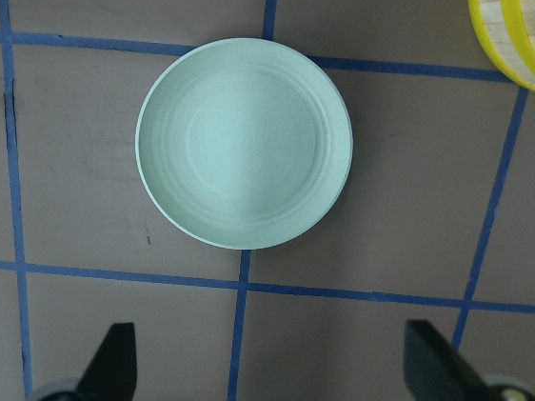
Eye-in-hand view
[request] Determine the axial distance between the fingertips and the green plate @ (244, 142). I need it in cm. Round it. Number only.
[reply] 27
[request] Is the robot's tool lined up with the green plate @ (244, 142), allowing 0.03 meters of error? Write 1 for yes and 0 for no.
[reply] 0
